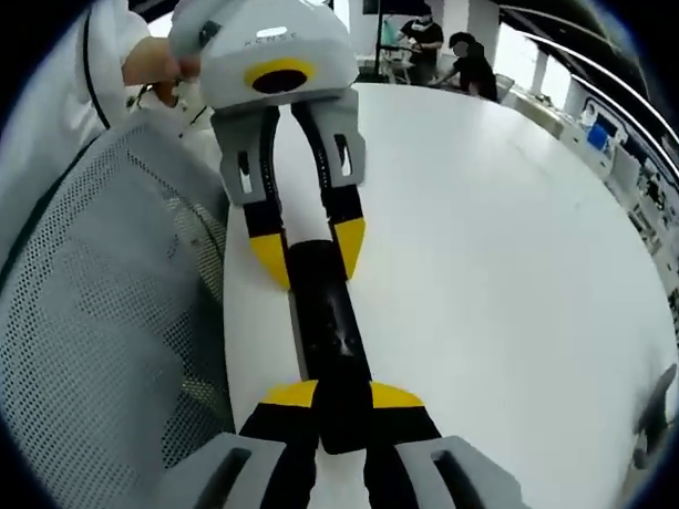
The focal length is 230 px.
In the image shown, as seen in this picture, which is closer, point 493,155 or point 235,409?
point 235,409

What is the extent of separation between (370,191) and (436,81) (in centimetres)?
234.8

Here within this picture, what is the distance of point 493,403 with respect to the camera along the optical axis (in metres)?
0.11

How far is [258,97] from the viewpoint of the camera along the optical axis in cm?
9.3

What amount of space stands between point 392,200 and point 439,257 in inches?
3.12

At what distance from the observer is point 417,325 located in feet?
0.51

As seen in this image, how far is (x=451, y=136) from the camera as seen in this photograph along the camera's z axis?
357 millimetres

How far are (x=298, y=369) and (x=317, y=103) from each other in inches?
6.59

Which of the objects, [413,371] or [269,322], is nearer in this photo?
[413,371]

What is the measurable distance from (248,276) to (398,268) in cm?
12.2

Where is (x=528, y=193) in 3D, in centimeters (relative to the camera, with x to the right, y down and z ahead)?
(29.2, -10.1, 26.4)

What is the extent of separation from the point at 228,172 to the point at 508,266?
0.25m

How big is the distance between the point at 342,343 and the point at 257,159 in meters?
0.12

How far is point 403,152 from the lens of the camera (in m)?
0.30

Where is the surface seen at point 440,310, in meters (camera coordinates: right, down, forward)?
(0.076, 0.041, 0.161)

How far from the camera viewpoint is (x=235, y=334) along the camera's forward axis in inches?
5.95

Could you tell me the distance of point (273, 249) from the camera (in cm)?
14.8

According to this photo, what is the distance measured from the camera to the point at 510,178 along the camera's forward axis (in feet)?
0.93

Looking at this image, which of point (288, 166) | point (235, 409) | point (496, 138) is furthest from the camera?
point (496, 138)

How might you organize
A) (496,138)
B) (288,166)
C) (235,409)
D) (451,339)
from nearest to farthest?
(235,409)
(451,339)
(288,166)
(496,138)

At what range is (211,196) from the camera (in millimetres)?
254

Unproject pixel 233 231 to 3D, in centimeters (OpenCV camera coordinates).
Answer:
(-10.4, -2.3, 21.2)

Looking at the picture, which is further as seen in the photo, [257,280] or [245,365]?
[257,280]
